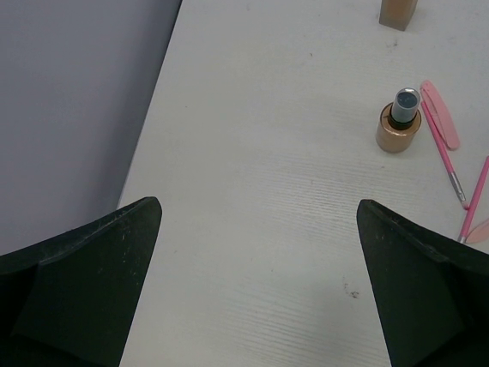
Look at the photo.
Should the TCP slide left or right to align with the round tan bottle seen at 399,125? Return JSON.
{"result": "right"}
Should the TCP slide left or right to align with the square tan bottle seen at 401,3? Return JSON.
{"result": "right"}
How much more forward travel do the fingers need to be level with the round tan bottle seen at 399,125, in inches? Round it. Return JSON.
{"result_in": 5}
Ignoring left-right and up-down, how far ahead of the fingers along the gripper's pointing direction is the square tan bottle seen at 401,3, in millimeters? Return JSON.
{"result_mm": 263}
